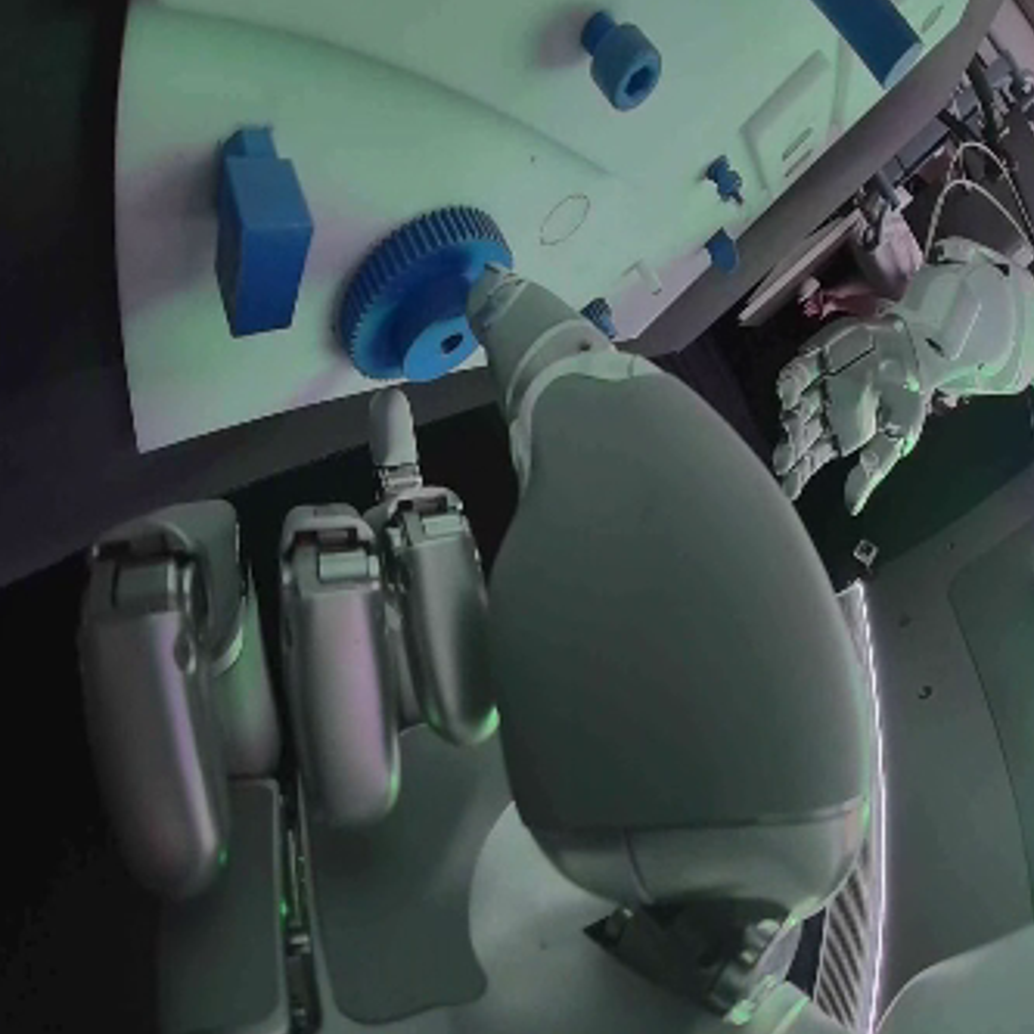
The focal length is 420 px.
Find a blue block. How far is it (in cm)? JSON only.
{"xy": [256, 228], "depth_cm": 5.3}
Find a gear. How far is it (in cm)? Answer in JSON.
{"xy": [420, 296], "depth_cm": 11.6}
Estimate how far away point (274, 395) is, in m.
0.14
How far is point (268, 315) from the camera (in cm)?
6.7
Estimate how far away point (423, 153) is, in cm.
9.0
